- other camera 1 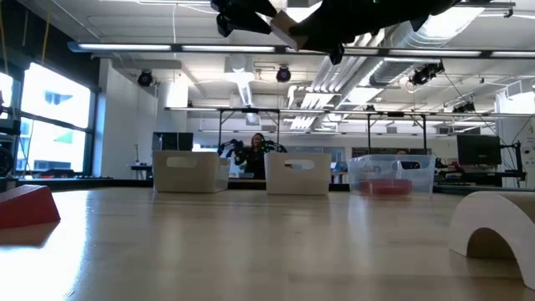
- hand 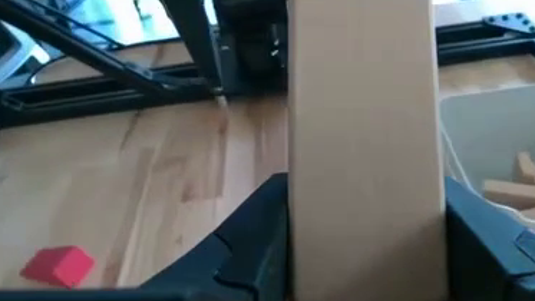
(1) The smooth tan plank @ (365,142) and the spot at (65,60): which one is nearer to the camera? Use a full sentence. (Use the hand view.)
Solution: Of the smooth tan plank @ (365,142) and the spot at (65,60), the shallower in depth is the smooth tan plank @ (365,142).
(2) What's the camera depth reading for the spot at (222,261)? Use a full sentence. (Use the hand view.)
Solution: The estimated depth of the spot at (222,261) from the camera is 6.8 cm.
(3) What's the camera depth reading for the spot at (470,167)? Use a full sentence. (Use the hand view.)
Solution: The distance between the lens and the spot at (470,167) is 44.6 cm.
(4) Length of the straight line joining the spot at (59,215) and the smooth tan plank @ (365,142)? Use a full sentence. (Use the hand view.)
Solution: Measured in 3D, the distance from the spot at (59,215) to the smooth tan plank @ (365,142) is 48.6 cm.
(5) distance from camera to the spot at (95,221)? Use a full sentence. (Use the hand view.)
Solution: In camera coordinates, the spot at (95,221) has a depth of 49.3 cm.
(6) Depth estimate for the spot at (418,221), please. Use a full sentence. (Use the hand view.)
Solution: From the lens, the spot at (418,221) is about 8.4 cm away.
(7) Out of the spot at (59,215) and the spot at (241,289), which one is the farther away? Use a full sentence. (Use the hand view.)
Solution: Comparing how far the spot at (59,215) and the spot at (241,289) are from the camera, the farther is the spot at (59,215).
